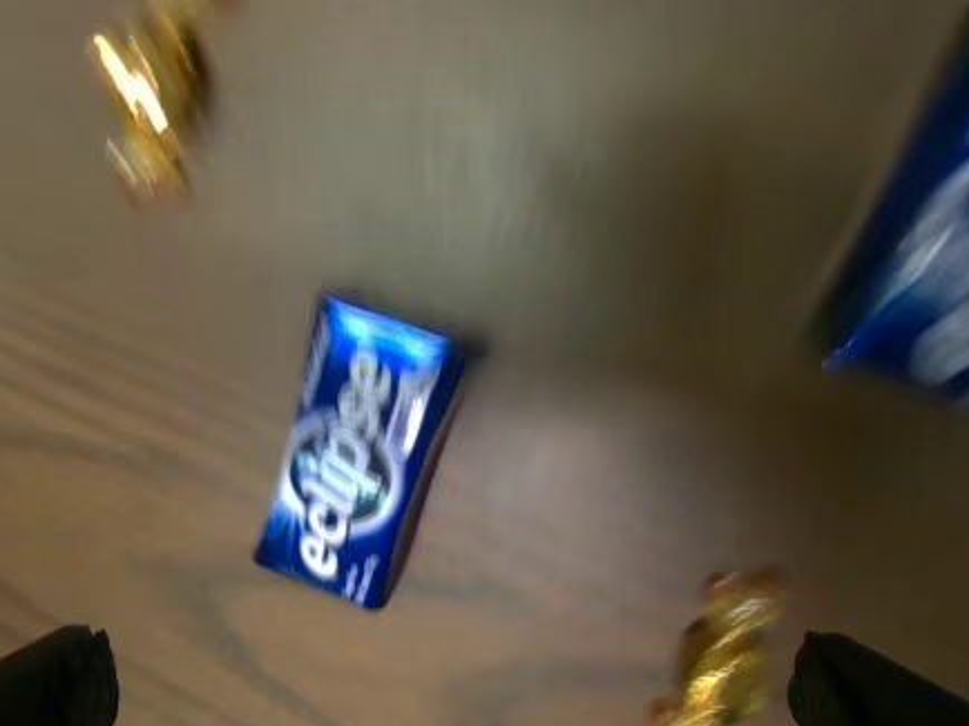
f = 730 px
Relative to my fingers, the gold candy at (x=720, y=700) is on my right.
Relative to my fingers, the blue mint packet at (x=382, y=367) is on my left.
Relative to where the jaws point in the wrist view, the gold candy at (x=720, y=700) is 8 cm down.
Measured along the approach axis, the fingertips are short of the gold candy at (x=720, y=700) by 6 cm.
